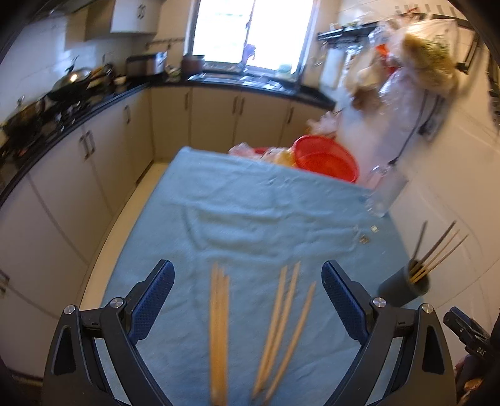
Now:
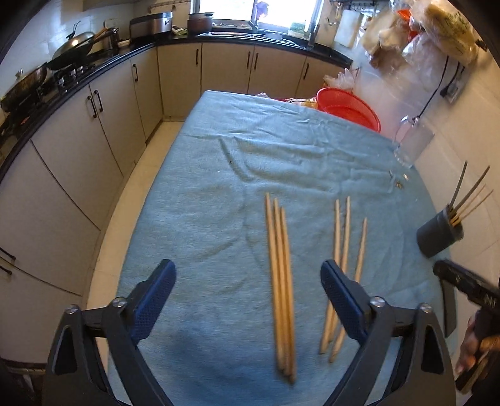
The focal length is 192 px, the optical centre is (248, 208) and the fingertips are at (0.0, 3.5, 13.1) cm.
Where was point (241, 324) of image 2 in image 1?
[183, 367]
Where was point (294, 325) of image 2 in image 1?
[228, 374]
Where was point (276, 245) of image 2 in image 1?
[216, 309]
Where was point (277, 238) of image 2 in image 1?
[218, 303]
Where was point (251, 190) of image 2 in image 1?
[202, 259]
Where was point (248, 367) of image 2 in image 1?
[189, 400]
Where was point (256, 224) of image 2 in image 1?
[202, 289]
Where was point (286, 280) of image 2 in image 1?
[222, 338]
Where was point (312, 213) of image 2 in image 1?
[257, 280]
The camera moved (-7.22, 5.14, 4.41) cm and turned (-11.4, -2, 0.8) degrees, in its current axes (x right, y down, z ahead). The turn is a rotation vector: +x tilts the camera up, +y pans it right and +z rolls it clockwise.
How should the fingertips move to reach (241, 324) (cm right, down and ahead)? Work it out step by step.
Same point in image 1: (183, 367)
Lens distortion: too large to triangulate
Estimated depth ≈ 18.5 cm
Right of the camera ≈ -0.7 cm
Down from the camera ≈ 12.8 cm
Offset = (right, down, depth) − fingertips = (-0.7, 12.8, 18.5) − (0.0, 3.5, 13.1) = (-0.7, 9.3, 5.4) cm
Is that point where the fingertips would close? no
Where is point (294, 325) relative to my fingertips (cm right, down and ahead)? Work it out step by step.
Same point in image 1: (228, 374)
Lens distortion: too large to triangulate
Estimated depth ≈ 19.0 cm
Right of the camera ≈ 5.5 cm
Down from the camera ≈ 13.8 cm
Offset = (right, down, depth) − fingertips = (5.5, 13.8, 19.0) − (0.0, 3.5, 13.1) = (5.5, 10.3, 5.9) cm
Is that point where the fingertips would close? no
